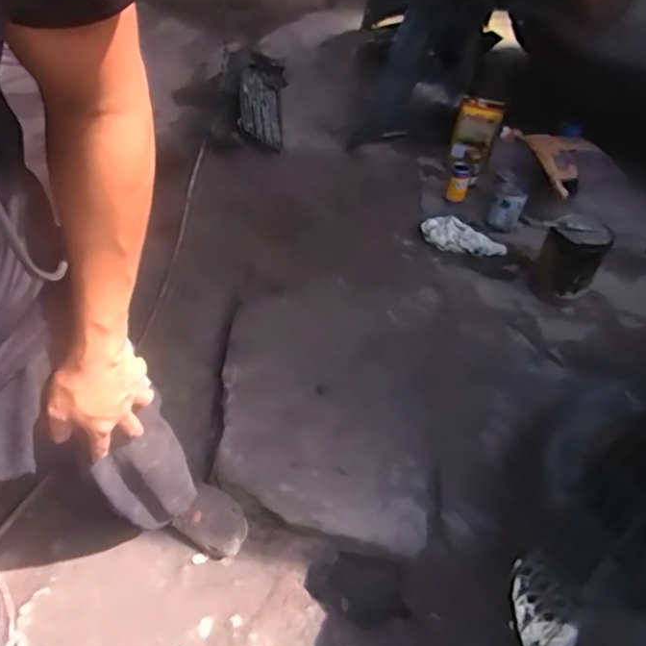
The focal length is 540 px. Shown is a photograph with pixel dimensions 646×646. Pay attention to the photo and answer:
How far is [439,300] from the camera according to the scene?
158.2 centimetres

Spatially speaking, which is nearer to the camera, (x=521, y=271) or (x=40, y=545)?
(x=40, y=545)

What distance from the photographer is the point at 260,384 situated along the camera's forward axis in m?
1.326

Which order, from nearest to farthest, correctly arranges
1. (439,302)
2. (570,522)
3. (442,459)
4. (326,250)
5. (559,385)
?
(570,522), (442,459), (559,385), (439,302), (326,250)

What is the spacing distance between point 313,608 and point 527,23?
211.5 centimetres

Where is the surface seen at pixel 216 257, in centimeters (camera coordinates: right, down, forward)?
(-36.1, -22.4, 181.2)

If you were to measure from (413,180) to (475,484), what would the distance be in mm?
1212

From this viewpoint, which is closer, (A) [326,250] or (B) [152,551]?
(B) [152,551]

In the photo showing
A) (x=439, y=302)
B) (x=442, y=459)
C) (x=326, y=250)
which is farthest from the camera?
(x=326, y=250)

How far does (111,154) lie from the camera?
0.369 m

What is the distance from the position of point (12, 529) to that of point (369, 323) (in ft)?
3.164

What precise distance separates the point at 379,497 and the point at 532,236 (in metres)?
1.044

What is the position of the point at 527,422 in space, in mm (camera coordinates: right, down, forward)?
(457, 222, 1270)

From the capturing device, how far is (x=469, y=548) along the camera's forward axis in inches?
42.90

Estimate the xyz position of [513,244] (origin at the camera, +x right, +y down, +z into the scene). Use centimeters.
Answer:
(59.0, -24.6, 173.8)

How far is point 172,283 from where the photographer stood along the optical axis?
5.608ft

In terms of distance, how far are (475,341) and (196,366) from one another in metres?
0.744

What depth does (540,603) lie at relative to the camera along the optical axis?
32.47 inches

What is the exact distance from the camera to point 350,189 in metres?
2.026

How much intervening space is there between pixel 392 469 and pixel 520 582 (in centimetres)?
40.7

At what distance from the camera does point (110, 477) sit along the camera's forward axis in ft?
2.215

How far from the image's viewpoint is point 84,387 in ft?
1.661

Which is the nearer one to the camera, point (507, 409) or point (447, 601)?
point (447, 601)
